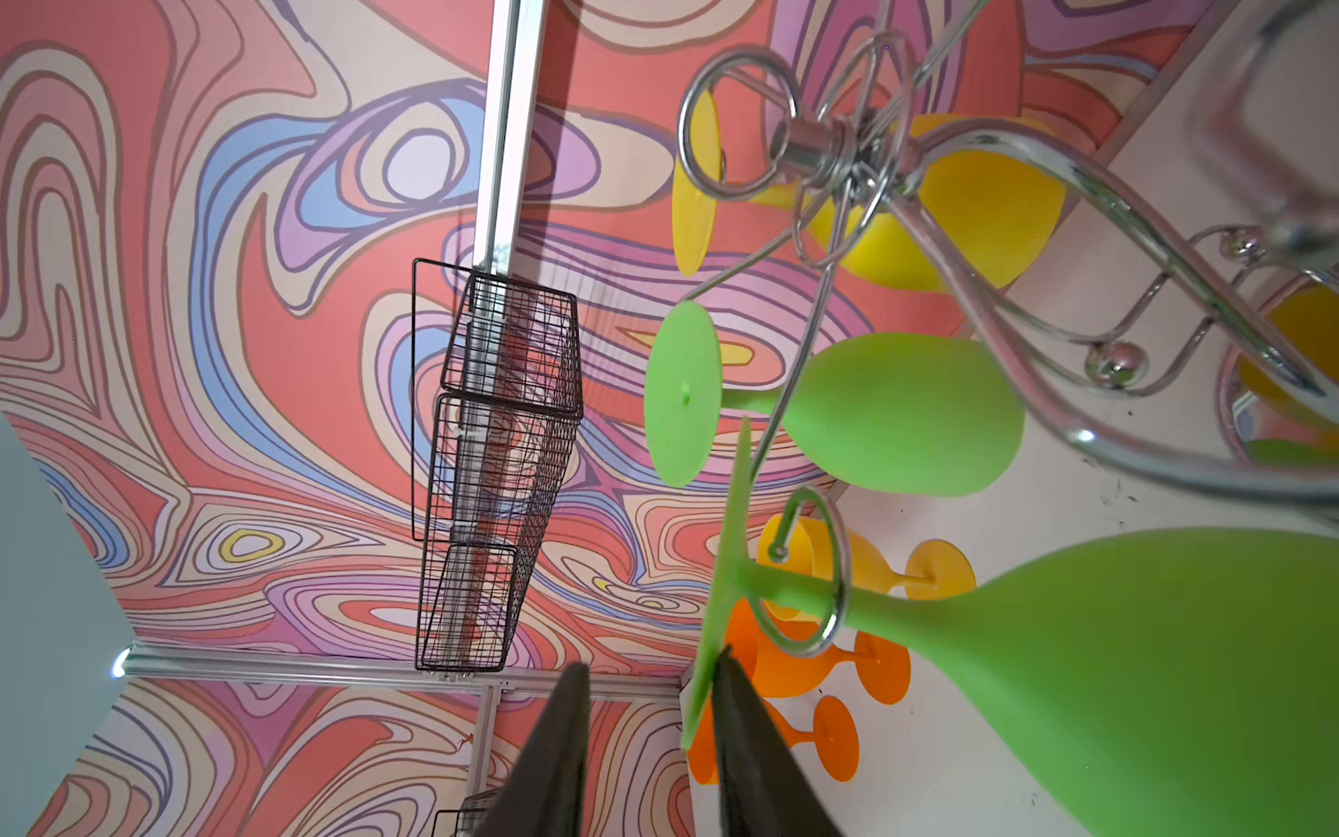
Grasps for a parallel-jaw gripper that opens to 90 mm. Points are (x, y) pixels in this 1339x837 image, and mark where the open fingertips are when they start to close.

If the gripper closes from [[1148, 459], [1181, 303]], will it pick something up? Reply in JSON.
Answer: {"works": false, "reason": "blocked"}

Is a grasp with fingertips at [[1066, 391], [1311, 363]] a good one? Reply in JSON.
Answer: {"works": true}

